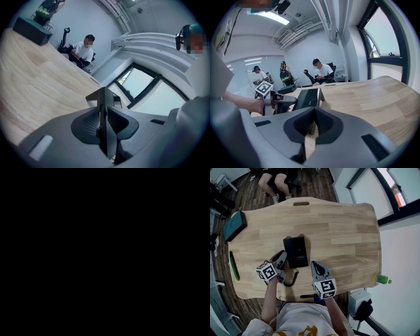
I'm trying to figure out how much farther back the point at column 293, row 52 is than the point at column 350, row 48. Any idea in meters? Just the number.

1.40

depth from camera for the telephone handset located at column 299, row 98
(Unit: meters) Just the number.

0.23

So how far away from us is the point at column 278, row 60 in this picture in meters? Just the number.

2.30

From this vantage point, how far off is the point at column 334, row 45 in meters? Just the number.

1.74

